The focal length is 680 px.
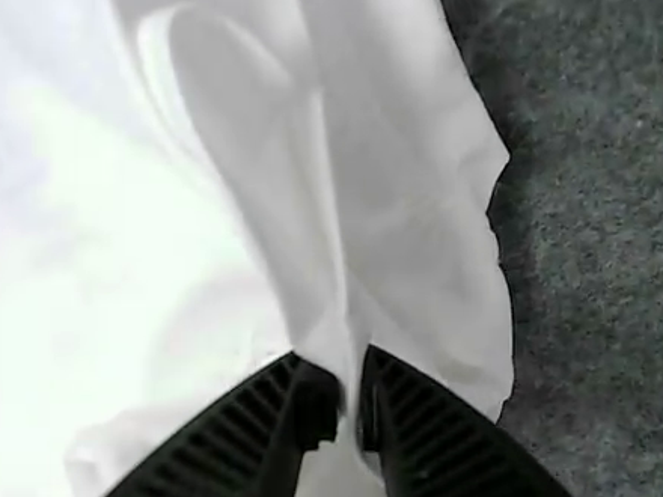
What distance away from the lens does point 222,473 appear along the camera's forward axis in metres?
0.096

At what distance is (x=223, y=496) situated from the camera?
0.091 metres

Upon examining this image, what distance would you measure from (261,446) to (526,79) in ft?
0.358

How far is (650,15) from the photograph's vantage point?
0.156 m

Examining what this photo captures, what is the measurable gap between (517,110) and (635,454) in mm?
115

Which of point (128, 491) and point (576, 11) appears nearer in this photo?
point (128, 491)

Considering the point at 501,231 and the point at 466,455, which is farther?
the point at 501,231

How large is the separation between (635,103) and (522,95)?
0.090ft

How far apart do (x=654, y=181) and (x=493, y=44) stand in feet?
0.180

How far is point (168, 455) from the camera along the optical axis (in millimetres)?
99

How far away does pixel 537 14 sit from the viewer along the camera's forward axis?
0.157 m

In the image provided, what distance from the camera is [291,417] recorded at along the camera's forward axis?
11.1 centimetres

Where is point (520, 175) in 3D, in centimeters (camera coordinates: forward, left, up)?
(17.2, -4.8, 1.9)

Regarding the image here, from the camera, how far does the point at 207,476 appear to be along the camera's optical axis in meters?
0.095

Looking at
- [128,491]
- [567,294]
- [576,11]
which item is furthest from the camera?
[567,294]

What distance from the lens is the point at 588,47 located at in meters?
0.159

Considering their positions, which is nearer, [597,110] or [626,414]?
[597,110]

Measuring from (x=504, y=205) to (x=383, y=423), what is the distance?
8.5 centimetres

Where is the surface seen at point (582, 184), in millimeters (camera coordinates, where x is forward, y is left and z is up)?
(172, -64, 16)

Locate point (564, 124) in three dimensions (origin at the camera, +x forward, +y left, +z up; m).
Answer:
(0.166, -0.057, 0.031)

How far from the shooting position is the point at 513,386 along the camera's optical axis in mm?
197

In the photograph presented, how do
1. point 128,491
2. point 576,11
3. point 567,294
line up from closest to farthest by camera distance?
point 128,491 < point 576,11 < point 567,294

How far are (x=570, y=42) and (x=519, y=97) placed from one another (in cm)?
1.7
